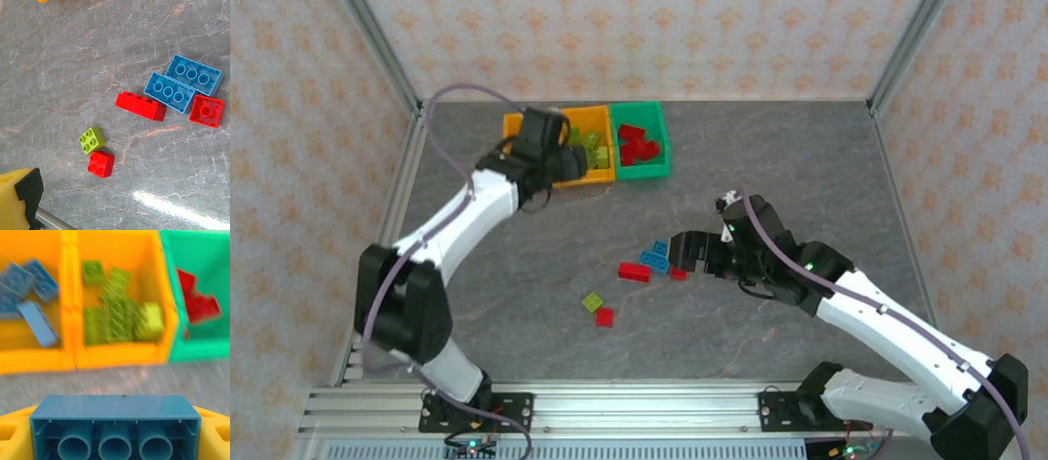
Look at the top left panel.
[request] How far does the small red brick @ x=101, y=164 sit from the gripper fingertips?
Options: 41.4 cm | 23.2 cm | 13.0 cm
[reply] 23.2 cm
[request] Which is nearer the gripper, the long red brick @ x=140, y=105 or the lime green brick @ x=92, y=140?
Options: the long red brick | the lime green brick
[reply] the long red brick
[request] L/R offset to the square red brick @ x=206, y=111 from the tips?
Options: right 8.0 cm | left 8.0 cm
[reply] right 8.0 cm
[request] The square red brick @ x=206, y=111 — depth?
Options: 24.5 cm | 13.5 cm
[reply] 24.5 cm
